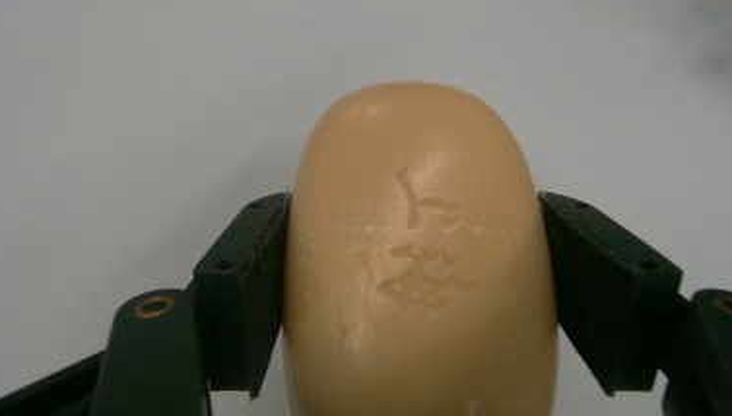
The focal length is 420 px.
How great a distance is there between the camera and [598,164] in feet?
0.571

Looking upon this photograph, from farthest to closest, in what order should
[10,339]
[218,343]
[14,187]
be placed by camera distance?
1. [14,187]
2. [10,339]
3. [218,343]

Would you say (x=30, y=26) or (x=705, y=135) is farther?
(x=30, y=26)

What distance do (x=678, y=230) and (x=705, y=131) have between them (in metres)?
0.055

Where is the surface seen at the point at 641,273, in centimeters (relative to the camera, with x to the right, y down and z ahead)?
(4.3, 1.0, 6.5)

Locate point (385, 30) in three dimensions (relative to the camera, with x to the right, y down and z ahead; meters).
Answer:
(0.010, -0.087, 0.204)

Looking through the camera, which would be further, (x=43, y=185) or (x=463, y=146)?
(x=43, y=185)

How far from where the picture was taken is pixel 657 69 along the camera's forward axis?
19.7cm

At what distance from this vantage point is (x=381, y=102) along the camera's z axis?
95 millimetres

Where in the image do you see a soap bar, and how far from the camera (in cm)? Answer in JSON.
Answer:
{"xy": [420, 257], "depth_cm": 7.8}

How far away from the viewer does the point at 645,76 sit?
195 mm

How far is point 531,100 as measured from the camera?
18.8 centimetres

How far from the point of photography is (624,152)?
177 mm

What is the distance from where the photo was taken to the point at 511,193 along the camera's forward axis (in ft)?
0.284

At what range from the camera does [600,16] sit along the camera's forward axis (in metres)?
0.212

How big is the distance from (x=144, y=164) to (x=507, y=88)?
0.524 feet

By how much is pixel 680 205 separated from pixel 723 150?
0.038m

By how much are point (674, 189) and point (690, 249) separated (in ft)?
0.085
